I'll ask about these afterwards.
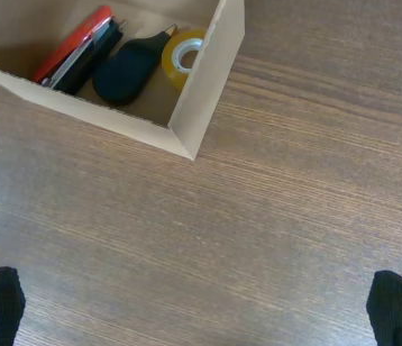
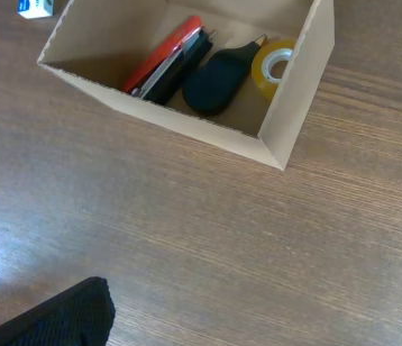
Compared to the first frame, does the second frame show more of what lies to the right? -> no
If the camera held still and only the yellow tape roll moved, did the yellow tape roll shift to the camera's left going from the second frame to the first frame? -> yes
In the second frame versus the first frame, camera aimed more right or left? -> left
